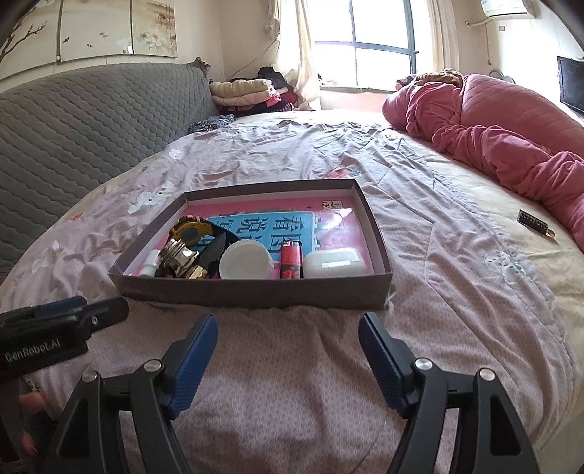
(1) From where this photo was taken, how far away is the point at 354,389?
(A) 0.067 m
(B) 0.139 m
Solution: B
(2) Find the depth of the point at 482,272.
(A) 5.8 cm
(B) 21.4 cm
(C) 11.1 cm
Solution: B
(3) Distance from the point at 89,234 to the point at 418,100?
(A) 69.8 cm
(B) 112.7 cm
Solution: B
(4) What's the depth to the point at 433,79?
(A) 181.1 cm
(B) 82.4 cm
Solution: B
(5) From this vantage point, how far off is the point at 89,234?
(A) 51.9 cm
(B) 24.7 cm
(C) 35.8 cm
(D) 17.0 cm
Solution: C
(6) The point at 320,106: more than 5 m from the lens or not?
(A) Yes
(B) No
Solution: B
